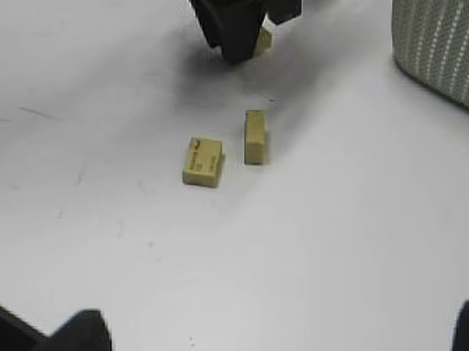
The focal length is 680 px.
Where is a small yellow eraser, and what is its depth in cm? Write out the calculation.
Position in the image: (204, 151)
Edge pixels: (186, 160), (220, 164)
Apparent span = √((220 - 186)² + (164 - 160)²) = 34 px
Real span ≈ 2.2 cm
Depth = focal length · real span / apparent span = 680 · 2.2 / 34 = 44.0 cm
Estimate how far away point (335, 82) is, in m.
0.51
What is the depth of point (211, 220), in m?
0.41
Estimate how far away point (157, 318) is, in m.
0.37
